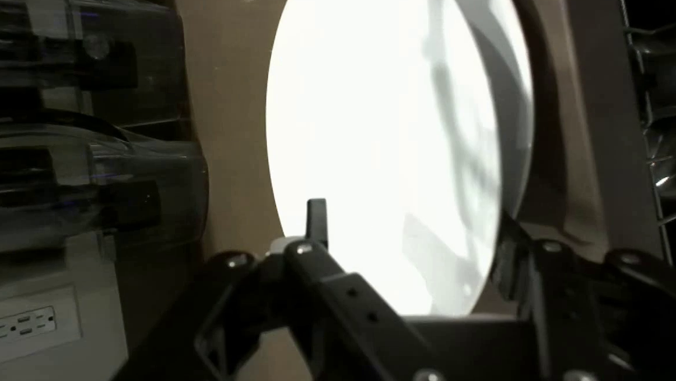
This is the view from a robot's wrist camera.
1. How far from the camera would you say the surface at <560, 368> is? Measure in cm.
~7.3 centimeters.
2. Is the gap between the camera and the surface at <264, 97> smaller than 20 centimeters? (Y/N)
N.
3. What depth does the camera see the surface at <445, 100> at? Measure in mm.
~174 millimeters.
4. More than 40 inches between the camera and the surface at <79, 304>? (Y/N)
N.
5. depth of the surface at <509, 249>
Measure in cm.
~14.0 centimeters.
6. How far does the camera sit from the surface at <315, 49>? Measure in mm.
~234 millimeters.
